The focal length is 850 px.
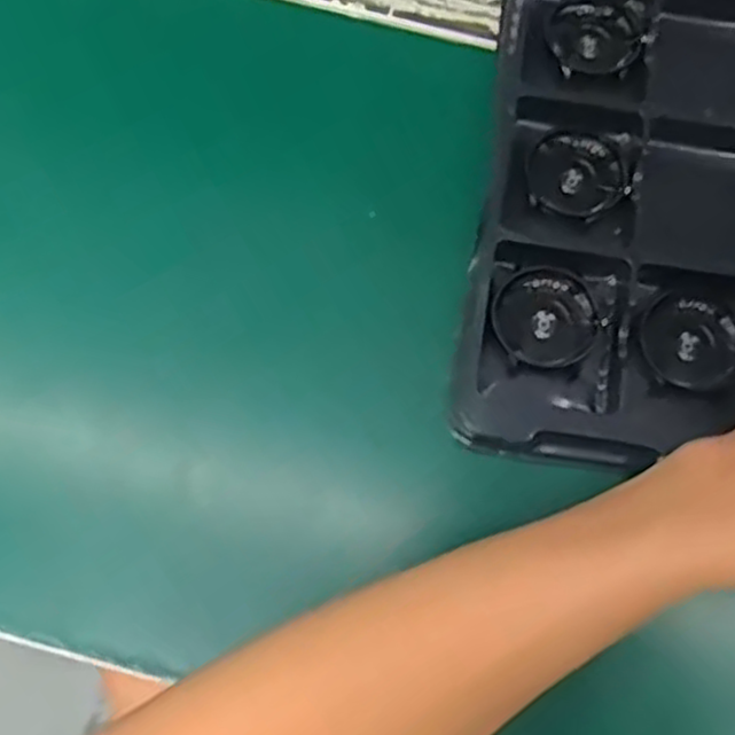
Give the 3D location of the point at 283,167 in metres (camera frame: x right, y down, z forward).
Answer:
(-0.081, -0.205, 0.860)

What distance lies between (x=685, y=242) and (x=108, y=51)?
698 mm

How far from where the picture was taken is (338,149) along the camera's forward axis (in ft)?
2.70

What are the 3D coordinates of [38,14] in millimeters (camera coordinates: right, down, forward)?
(-319, -349, 847)

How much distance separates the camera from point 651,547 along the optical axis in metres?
0.27

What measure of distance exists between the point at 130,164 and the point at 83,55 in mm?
115

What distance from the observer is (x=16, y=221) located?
95.2 cm

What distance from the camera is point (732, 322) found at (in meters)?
0.34

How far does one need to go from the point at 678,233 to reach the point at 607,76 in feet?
0.28

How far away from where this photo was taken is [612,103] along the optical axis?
1.207 ft

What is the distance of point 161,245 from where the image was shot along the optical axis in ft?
3.12

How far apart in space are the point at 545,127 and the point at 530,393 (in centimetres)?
12.0

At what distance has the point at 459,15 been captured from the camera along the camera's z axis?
1.319 feet

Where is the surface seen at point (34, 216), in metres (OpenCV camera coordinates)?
(-0.357, -0.168, 0.949)

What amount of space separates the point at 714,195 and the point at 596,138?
2.25 inches

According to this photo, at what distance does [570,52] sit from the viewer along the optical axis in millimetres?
383

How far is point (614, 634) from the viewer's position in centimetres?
27.3

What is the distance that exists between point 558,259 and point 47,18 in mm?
699

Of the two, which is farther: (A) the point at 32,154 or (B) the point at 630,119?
(A) the point at 32,154
